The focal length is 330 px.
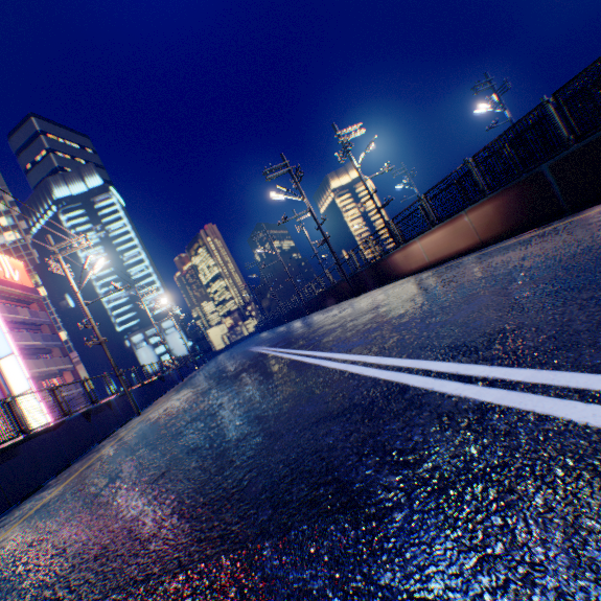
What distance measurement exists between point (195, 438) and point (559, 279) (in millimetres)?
5058

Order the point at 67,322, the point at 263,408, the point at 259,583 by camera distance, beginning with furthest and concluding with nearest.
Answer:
the point at 67,322 > the point at 263,408 > the point at 259,583

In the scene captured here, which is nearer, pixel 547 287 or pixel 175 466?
pixel 547 287

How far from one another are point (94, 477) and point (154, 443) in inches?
45.2

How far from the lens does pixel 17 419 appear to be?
9.23 meters

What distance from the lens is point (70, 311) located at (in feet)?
249

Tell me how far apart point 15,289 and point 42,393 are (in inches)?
490

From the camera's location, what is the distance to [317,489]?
198 centimetres

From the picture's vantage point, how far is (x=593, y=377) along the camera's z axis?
1.73m

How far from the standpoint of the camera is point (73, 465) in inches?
374

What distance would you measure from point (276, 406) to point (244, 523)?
2392mm

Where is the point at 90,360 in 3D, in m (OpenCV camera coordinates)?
(-48.14, 13.77, 75.43)

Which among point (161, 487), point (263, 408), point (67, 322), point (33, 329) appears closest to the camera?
point (161, 487)

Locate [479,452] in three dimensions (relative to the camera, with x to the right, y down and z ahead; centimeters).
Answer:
(85, 73, 161)

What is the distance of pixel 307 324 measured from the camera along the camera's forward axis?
18547 millimetres

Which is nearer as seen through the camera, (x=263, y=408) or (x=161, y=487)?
(x=161, y=487)

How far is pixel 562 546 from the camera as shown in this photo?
102 cm

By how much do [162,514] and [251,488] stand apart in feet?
3.20

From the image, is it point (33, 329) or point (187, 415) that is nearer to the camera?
point (187, 415)

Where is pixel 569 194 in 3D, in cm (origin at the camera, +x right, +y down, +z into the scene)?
(622, -243, 791)

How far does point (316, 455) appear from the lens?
95.8 inches

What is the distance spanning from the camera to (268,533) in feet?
5.92

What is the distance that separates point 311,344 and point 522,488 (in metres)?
7.67
